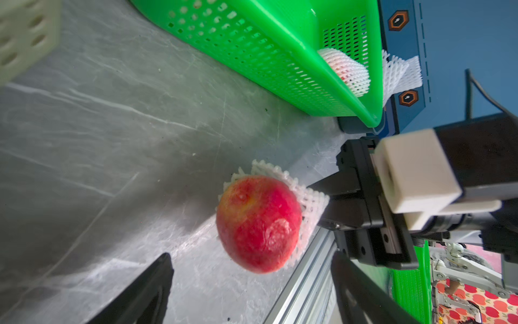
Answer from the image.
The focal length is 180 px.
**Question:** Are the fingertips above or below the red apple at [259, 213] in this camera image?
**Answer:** Below.

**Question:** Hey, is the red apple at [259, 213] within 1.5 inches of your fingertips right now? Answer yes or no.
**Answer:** Yes.

